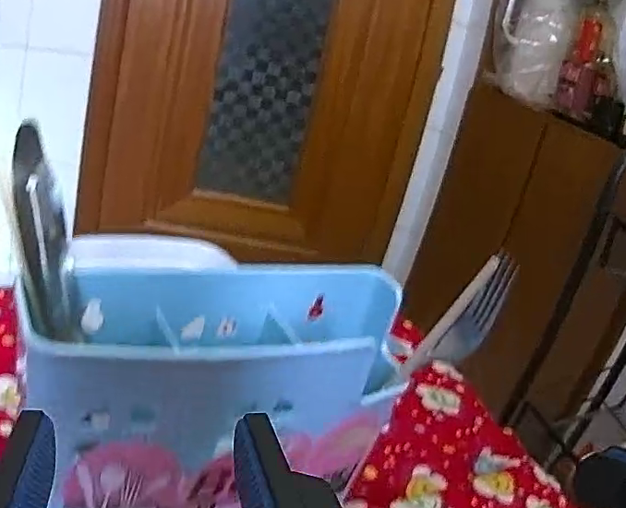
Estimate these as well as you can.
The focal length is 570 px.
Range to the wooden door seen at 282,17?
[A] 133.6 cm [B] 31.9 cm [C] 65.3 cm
A
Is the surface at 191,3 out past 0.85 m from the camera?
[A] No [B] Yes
B
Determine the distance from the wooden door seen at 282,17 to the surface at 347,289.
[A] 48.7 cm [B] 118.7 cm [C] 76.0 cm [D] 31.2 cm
B
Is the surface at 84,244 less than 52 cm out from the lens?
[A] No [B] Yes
B
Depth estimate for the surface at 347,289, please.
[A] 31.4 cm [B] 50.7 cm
A
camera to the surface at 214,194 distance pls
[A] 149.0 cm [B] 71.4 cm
A
